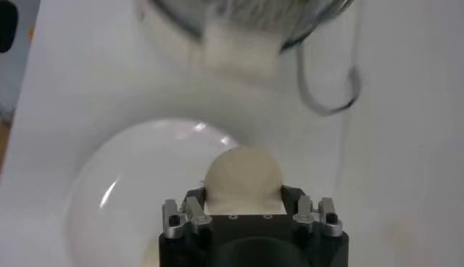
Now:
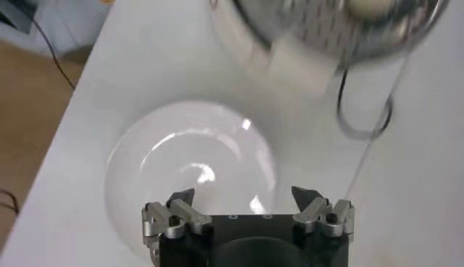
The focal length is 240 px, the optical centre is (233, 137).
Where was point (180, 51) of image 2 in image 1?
[119, 72]
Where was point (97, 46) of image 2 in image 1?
[21, 89]
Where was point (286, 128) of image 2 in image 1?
[255, 123]
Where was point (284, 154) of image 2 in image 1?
[261, 151]
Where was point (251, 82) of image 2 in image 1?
[204, 85]
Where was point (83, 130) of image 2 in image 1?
[27, 186]
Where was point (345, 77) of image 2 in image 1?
[300, 56]
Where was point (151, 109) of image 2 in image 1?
[103, 142]
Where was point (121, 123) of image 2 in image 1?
[72, 166]
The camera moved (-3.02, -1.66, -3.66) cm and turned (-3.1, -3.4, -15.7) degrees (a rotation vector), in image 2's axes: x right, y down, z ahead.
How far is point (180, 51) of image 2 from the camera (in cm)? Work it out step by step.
Match in image 1: (119, 72)
Lens distortion: small
Corrected for the turn = (119, 72) rotated by (3.1, 3.4, 15.7) degrees = (157, 33)
Disparity in x = 157 - 180 = -23 px
Pixels from centre = 157 - 233 = -76 px
Depth = (focal length · move right - pixels from centre · move ahead) / disparity = (240 · (-3.02) - (-76) · (-3.66)) / (-23) = (-724.8 - 278.16) / (-23) = -1002.96 / (-23) = 43.6 cm
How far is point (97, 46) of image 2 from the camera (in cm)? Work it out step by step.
Match in image 1: (21, 89)
Lens distortion: small
Corrected for the turn = (21, 89) rotated by (3.1, 3.4, 15.7) degrees = (63, 26)
Disparity in x = 63 - 97 = -34 px
Pixels from centre = 63 - 233 = -170 px
Depth = (focal length · move right - pixels from centre · move ahead) / disparity = (240 · (-3.02) - (-170) · (-3.66)) / (-34) = (-724.8 - 622.2) / (-34) = -1347 / (-34) = 39.6 cm
